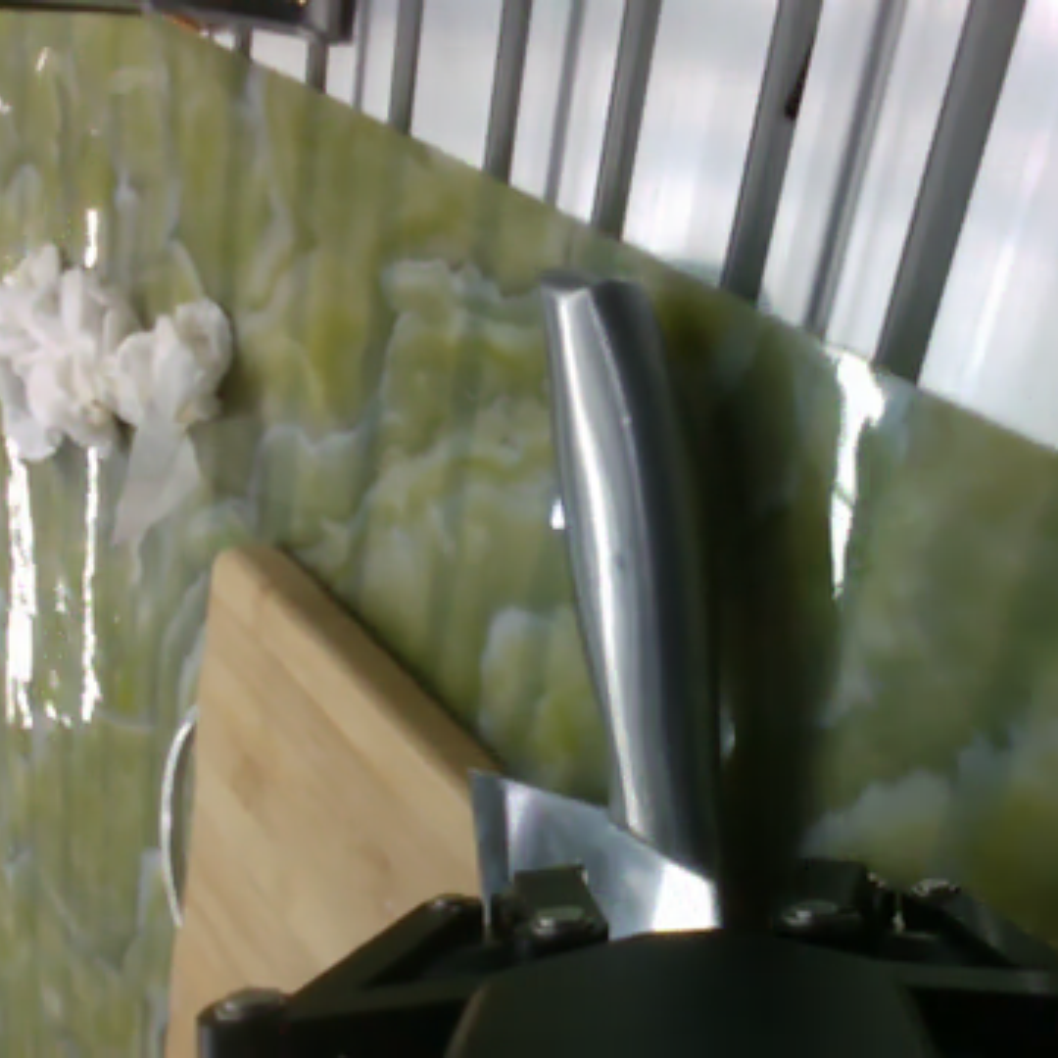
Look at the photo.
How long is the handle seen at (627, 471)? (Unit: mm) Tell me briefly.
It's about 112 millimetres long.
